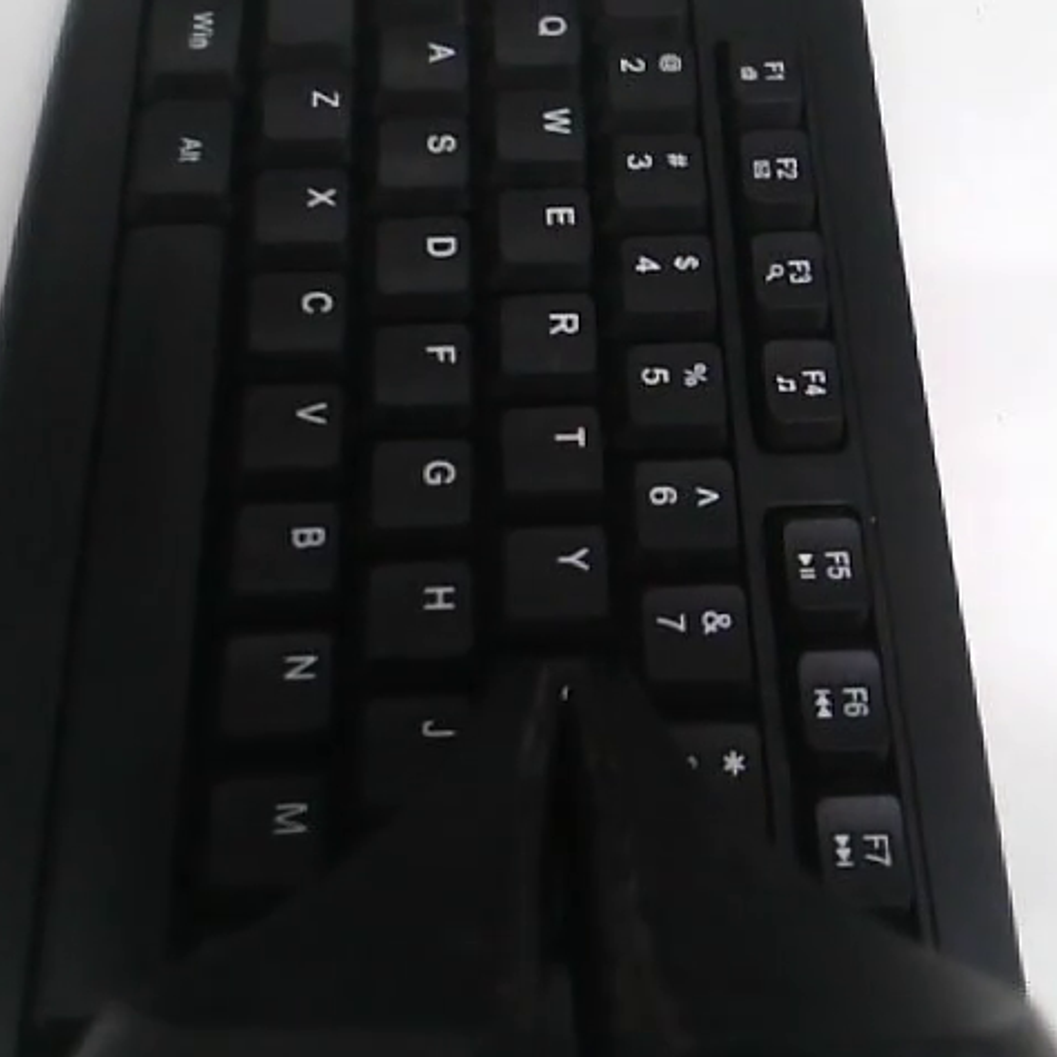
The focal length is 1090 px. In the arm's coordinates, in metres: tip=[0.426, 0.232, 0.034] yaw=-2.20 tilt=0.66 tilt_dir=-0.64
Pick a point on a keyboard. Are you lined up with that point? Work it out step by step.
Keyboard: at (441, 359)
Spot straight below the gripper: (554, 802)
Gap right in the image ≈ -0.018 m
Gap up in the image ≈ 0.064 m
Image right, in the arm's axes = (cos(yaw), sin(yaw)) = (cos(-2.20), sin(-2.20)) = (-0.589, -0.808)
Image up, in the arm's axes = (-sin(yaw), cos(yaw)) = (0.808, -0.589)
Move = gap right × image right + gap up × image up = -0.018 × (-0.589, -0.808) + 0.064 × (0.808, -0.589) = (0.062, -0.023) m
Goal = tip + move = (0.426, 0.232) + (0.062, -0.023) = (0.488, 0.209) m
Distance to move = √(0.062² + (-0.023)²) = 0.066 m
Lined up (within 0.02 m)? 0.066 ≥ 0.02, so no
